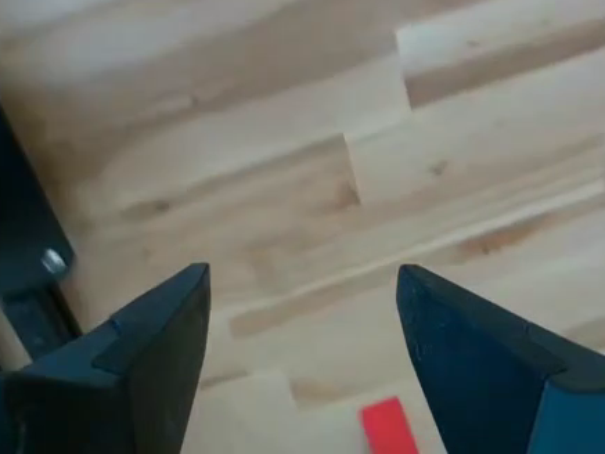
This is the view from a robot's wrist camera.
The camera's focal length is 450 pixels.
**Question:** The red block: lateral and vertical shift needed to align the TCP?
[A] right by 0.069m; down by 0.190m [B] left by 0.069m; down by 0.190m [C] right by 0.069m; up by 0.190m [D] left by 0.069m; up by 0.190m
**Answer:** A

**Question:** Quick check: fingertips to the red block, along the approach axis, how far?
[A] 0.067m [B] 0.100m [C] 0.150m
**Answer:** C

